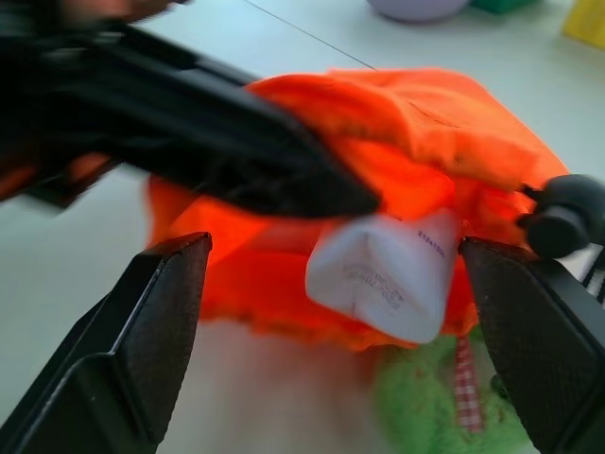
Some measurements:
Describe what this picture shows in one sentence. Black robot gripper fingers are around a bright orange piece of fabric with a white printed tag, above a pale surface with a fuzzy green object nearby.
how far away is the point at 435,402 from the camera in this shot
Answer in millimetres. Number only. 138
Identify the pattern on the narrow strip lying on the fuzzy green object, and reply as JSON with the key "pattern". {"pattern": "red and white checked"}
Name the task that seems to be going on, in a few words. Handling a piece of orange fabric
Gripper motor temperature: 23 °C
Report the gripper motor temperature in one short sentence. The gripper motor temperature is 23 °C.
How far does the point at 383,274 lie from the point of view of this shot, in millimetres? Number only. 98
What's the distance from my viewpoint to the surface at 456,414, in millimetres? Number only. 135
